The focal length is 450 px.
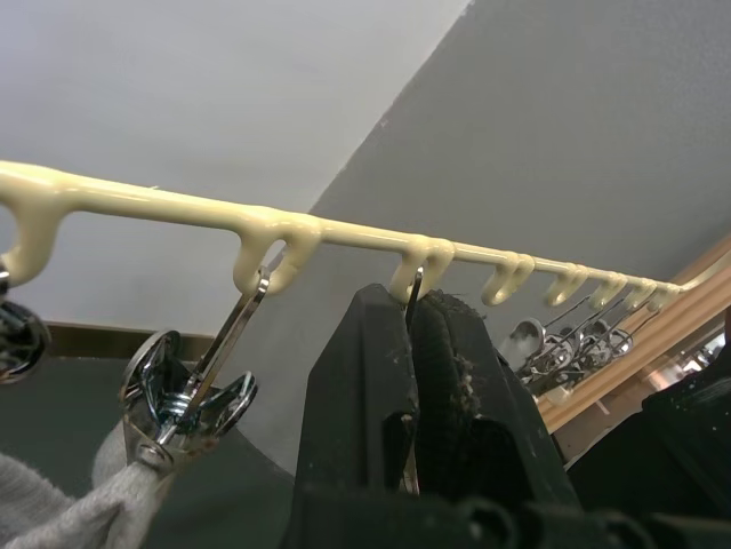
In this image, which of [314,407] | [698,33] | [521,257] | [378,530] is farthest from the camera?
[698,33]

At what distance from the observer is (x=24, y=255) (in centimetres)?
7.4

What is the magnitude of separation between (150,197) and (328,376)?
4.2 cm

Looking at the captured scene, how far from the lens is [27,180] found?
69mm

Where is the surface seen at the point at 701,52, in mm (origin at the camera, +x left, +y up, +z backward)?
(-478, 320, -638)

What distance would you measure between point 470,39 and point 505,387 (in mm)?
846

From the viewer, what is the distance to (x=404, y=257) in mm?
100

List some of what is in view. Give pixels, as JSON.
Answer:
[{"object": "grey sock", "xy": [63, 516]}]

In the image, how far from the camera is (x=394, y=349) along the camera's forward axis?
0.233ft

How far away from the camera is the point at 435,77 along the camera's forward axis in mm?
811

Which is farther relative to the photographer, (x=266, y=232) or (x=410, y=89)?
(x=410, y=89)

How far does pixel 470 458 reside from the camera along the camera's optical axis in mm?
64

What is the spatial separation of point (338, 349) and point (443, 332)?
0.018m

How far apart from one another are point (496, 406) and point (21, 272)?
81 mm

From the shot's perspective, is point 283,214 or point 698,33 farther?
point 698,33

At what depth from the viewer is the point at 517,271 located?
133 mm

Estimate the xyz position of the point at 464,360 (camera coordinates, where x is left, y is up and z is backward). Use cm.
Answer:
(-1.5, -1.3, -7.2)

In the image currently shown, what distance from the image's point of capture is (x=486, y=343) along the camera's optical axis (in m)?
0.076
